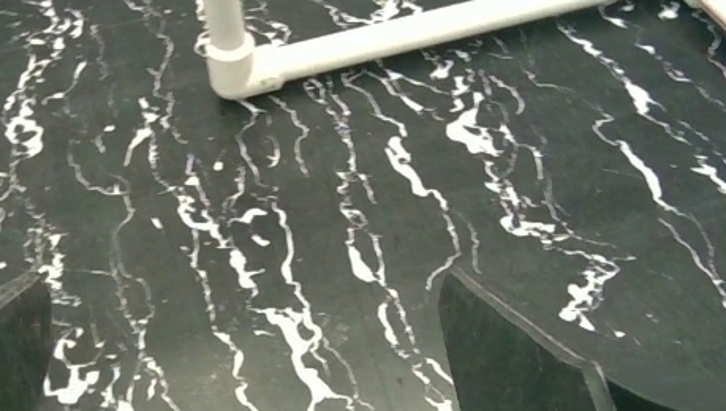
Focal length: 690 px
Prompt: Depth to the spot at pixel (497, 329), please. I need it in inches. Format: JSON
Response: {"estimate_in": 4.8}

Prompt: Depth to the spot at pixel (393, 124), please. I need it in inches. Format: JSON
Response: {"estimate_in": 19.4}

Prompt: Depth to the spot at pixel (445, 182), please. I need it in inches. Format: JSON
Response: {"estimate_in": 18.3}

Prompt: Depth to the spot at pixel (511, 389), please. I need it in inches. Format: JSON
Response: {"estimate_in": 4.5}

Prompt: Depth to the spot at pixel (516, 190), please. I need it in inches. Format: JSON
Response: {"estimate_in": 18.3}

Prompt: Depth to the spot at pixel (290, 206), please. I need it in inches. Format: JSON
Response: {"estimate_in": 17.6}

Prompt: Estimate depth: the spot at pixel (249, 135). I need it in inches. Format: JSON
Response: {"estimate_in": 18.9}

